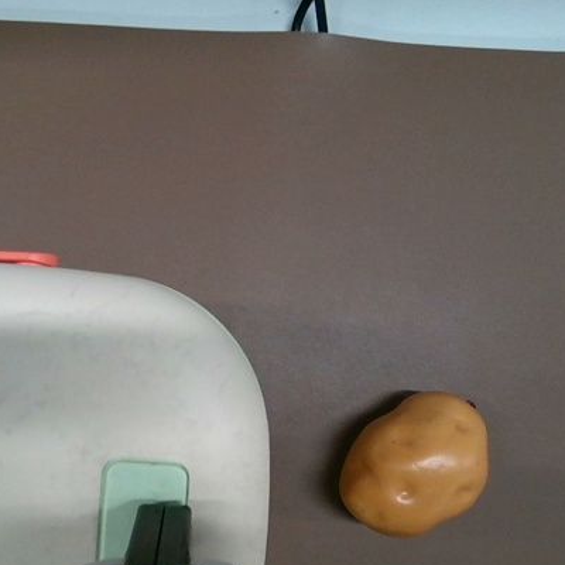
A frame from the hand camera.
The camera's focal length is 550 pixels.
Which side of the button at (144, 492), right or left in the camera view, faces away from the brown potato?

Left.

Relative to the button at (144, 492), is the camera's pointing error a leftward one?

No.

